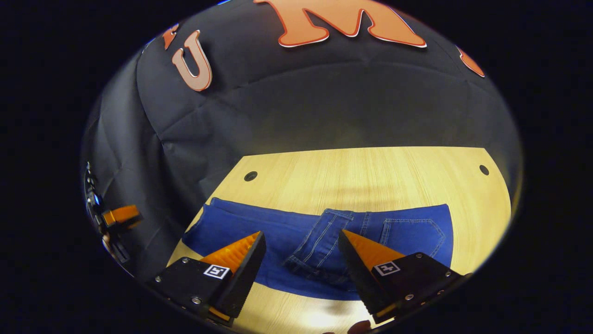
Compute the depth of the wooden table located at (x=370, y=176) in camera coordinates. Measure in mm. Depth: 379 mm.
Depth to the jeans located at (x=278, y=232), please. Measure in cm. Roughly 30.4 cm from the viewpoint.
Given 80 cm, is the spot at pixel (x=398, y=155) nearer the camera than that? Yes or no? yes
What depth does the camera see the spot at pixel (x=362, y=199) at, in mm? Estimated at 336 mm.
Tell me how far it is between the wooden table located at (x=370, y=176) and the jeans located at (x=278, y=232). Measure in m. Approximately 0.292 m.
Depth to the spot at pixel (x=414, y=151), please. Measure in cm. Somewhere near 37.4 cm.
